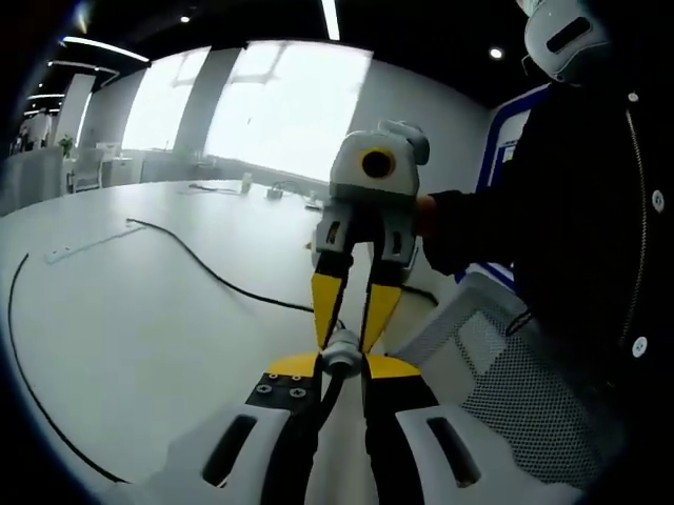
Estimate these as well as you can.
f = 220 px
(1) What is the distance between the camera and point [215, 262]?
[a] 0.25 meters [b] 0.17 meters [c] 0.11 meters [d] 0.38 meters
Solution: d
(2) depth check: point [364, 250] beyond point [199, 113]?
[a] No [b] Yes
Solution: a
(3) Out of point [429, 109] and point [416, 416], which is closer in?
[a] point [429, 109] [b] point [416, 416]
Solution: b
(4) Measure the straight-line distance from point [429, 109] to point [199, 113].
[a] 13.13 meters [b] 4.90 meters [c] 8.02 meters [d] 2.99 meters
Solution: d
